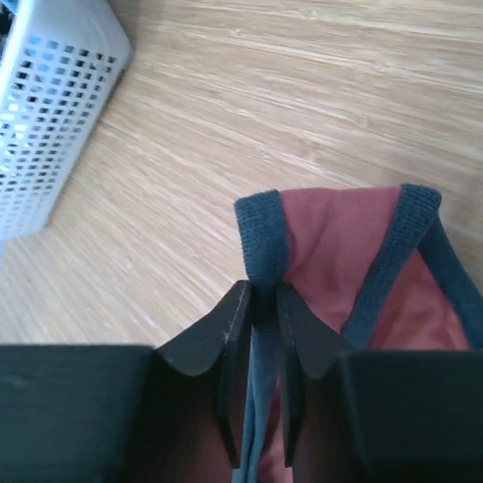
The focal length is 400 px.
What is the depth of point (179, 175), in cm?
32.0
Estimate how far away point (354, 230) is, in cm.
15.0
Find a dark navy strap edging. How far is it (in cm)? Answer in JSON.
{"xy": [481, 327], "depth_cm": 17.3}
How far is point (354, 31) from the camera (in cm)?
22.1
